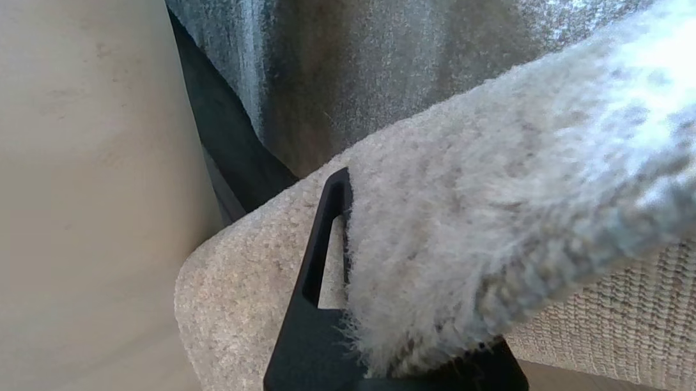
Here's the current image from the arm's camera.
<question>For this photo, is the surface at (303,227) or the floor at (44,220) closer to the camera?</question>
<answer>The surface at (303,227).</answer>
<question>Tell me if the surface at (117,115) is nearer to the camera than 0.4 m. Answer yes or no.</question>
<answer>Yes.</answer>
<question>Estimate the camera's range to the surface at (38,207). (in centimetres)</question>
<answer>17.7 cm.</answer>
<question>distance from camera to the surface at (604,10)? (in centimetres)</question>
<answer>14.9 cm.</answer>
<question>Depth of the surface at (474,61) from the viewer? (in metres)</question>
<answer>0.204 m.</answer>
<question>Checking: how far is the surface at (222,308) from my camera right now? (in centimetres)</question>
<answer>17.4 cm.</answer>
